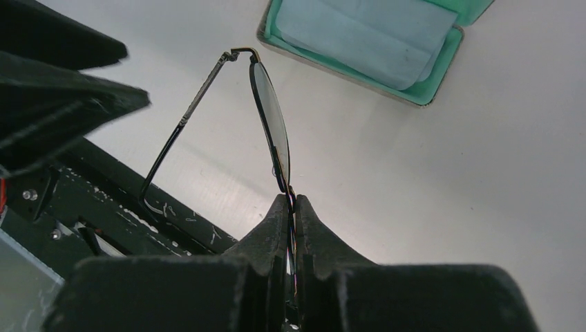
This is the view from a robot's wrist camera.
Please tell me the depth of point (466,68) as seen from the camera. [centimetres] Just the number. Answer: 23.9
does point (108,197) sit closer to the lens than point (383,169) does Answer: no
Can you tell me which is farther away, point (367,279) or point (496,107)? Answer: point (496,107)
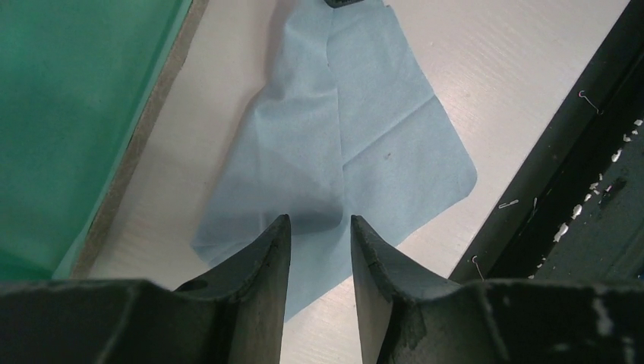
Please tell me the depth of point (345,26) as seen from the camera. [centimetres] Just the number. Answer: 14.3
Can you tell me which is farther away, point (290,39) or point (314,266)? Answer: point (314,266)
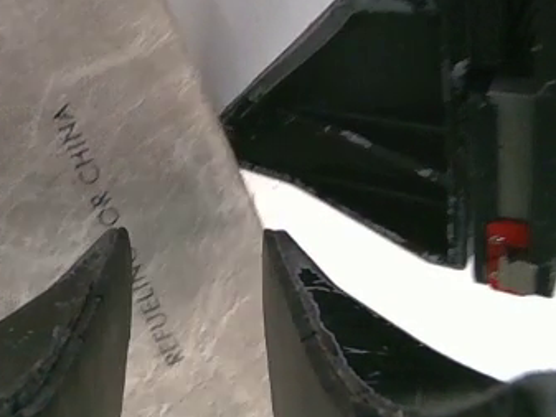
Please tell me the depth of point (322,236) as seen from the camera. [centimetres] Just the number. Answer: 23.4
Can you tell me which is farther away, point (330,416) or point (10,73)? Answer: point (10,73)
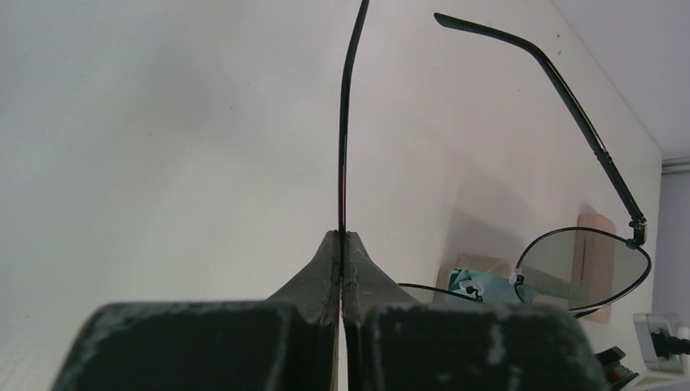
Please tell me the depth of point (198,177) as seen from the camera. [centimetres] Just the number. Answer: 25.2
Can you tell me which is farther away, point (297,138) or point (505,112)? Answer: point (505,112)
